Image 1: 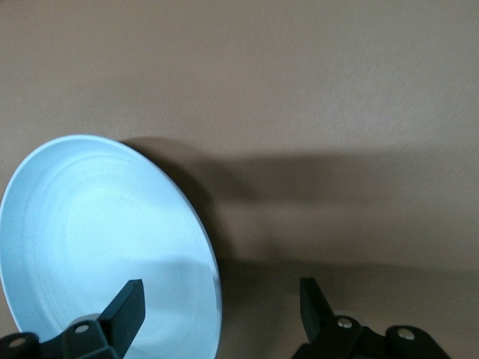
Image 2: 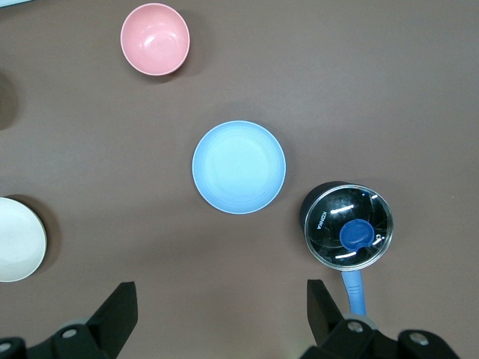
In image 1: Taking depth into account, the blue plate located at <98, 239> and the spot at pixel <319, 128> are 184 mm apart.
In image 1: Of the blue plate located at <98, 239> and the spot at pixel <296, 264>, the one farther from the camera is the blue plate located at <98, 239>.
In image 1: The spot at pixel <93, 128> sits 219 mm from the camera.
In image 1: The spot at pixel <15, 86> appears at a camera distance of 239 mm.
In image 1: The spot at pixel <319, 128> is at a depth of 167 mm.
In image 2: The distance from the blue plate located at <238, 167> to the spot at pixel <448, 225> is 483 mm.
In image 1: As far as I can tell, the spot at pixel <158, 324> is 214 mm from the camera.
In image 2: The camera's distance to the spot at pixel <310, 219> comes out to 557 mm.
